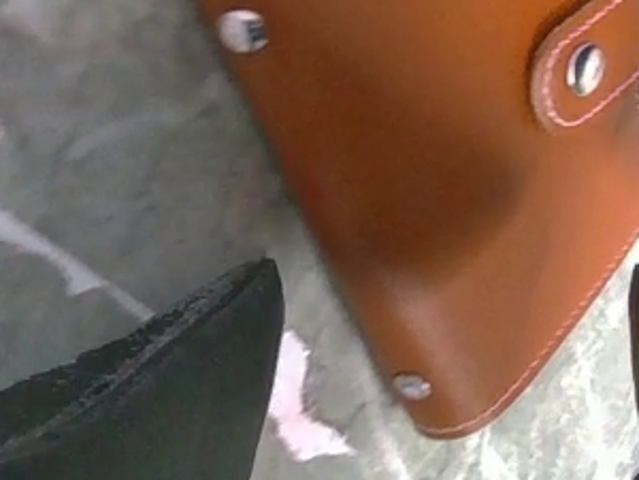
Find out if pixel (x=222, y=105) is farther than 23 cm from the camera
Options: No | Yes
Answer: No
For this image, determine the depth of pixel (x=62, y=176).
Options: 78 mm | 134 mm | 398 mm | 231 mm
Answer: 134 mm
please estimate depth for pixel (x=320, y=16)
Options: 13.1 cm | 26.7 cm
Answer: 13.1 cm
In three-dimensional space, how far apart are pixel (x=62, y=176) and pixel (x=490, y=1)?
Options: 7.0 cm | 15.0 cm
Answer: 7.0 cm
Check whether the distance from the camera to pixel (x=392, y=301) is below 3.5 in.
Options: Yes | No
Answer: No
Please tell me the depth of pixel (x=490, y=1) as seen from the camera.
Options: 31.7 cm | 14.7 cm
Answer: 14.7 cm
